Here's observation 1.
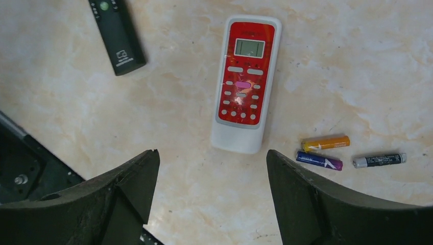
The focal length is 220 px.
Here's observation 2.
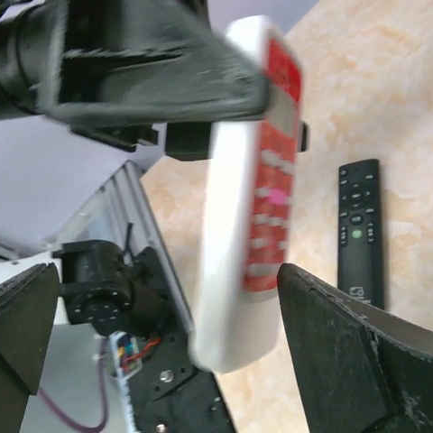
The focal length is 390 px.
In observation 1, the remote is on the left.
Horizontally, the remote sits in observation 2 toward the right.
